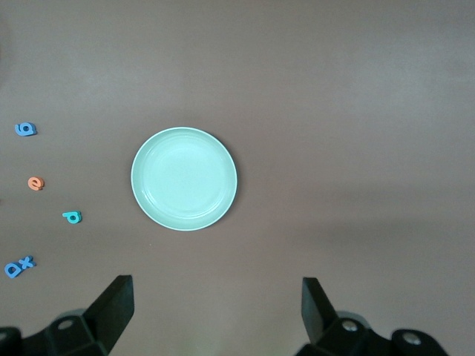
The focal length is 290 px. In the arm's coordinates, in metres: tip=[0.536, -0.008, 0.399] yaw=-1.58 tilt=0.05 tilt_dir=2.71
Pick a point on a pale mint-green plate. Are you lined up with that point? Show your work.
Pale mint-green plate: at (183, 177)
Spot straight below the gripper: (236, 177)
Offset right in the picture ≈ -0.102 m
Offset up in the picture ≈ -0.002 m
Picture right, in the arm's axes = (cos(yaw), sin(yaw)) = (cos(-1.58), sin(-1.58)) = (-0.009, -1.000)
Picture up, in the arm's axes = (-sin(yaw), cos(yaw)) = (1.000, -0.009)
Move = offset right × picture right + offset up × picture up = -0.102 × (-0.009, -1.000) + (-0.002) × (1.000, -0.009) = (-0.001, 0.102) m
Target = tip + move = (0.536, -0.008) + (-0.001, 0.102) = (0.535, 0.094) m
Distance to move = √((-0.001)² + 0.102²) = 0.102 m
Lined up (within 0.02 m)? 0.102 ≥ 0.02, so no
